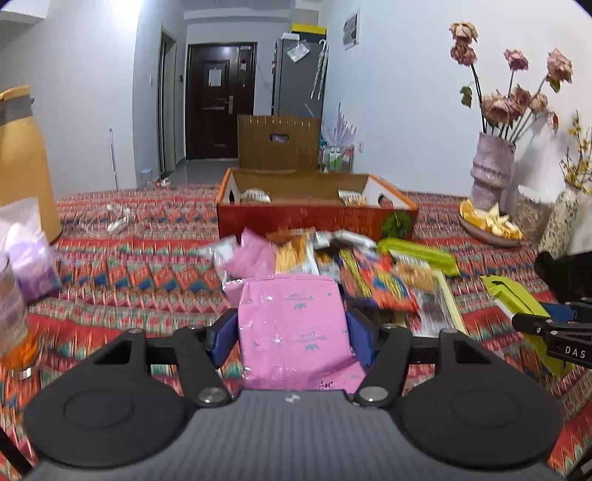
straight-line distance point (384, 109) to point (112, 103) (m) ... 2.45
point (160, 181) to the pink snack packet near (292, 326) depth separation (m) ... 2.78
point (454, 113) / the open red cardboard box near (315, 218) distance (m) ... 0.98
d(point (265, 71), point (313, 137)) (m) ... 3.67
